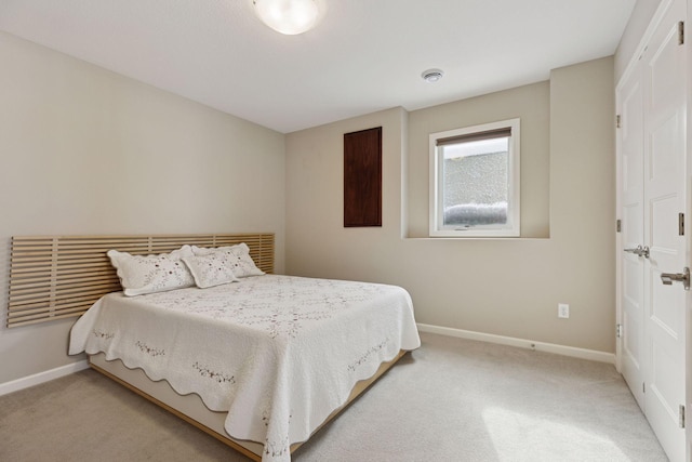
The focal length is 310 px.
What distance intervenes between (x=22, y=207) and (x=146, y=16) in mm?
1584

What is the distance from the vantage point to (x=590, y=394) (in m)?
2.02

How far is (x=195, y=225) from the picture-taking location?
3262 millimetres

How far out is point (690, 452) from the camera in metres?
1.09

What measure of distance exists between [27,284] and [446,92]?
3833mm

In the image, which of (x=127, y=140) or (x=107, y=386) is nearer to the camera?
(x=107, y=386)

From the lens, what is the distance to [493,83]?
2930mm

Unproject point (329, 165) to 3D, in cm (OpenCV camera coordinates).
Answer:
(-22, -86, 399)

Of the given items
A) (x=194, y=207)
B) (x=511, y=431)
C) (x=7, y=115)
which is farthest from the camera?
(x=194, y=207)

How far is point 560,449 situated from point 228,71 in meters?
3.44

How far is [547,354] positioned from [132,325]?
3.31 m

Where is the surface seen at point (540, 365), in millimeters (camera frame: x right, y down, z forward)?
(1567, 1083, 2465)

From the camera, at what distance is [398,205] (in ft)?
11.4

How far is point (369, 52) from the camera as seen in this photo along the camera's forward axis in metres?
2.39

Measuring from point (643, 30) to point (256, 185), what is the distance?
3668 mm

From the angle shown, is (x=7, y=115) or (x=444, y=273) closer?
(x=7, y=115)

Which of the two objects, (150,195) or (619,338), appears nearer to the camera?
(619,338)

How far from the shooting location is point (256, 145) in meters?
3.97

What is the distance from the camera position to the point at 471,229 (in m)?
3.29

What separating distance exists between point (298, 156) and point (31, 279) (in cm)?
297

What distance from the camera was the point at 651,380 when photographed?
5.45 ft

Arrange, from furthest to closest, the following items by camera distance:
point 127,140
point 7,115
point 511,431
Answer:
point 127,140 > point 7,115 > point 511,431

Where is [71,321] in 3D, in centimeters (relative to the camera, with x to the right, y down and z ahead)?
(-215, 71, 240)
